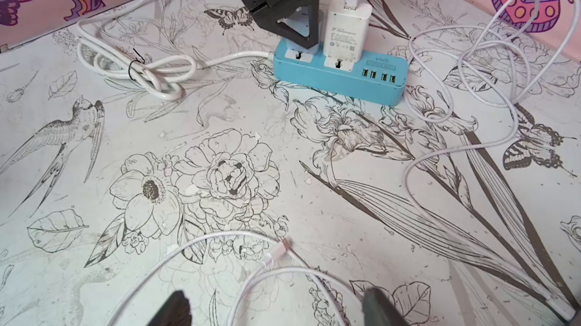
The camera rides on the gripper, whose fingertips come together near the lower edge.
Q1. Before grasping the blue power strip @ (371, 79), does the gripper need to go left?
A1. no

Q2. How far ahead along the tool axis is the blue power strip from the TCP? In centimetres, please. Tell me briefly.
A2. 28.0 centimetres ahead.

